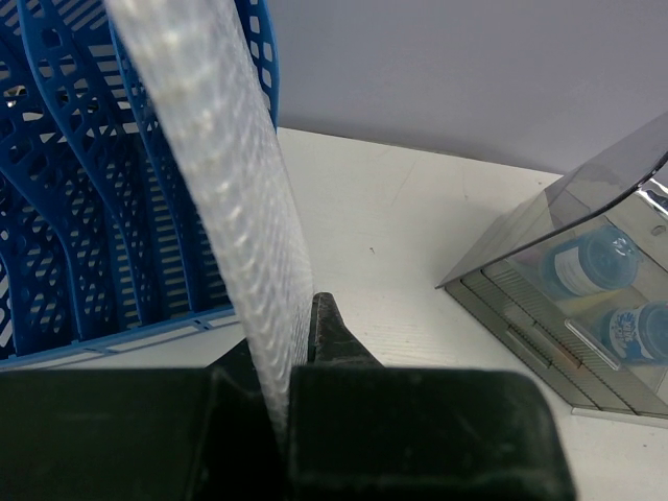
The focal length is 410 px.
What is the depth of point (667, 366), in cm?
39.6
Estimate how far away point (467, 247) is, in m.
0.594
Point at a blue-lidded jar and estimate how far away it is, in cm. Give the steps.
Position in the image: (634, 333)
Edge pixels: (631, 309), (631, 361)
Size in pixels = 361 - 309 = 52 px
True size ≈ 5.2 cm
Distance = focal length · true size / size in pixels = 410 · 5.2 / 52 = 41.0 cm
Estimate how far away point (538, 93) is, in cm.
51.2
